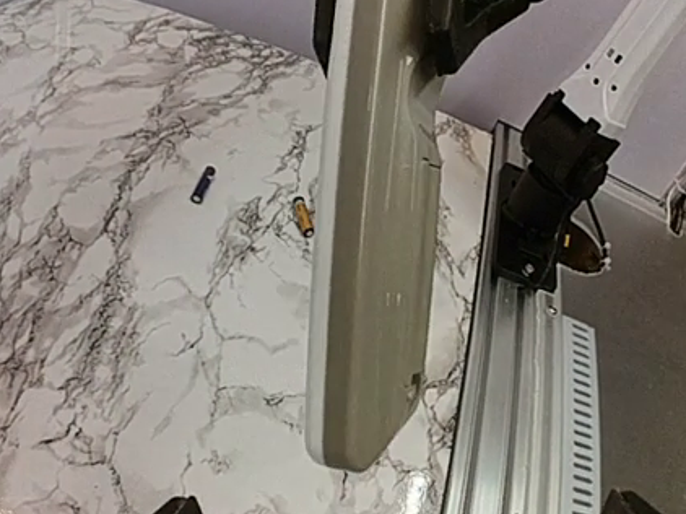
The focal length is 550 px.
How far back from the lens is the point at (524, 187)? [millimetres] Depth: 537 mm.
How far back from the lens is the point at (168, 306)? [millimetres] Depth: 388 mm.
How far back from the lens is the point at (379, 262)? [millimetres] Depth: 124 mm.
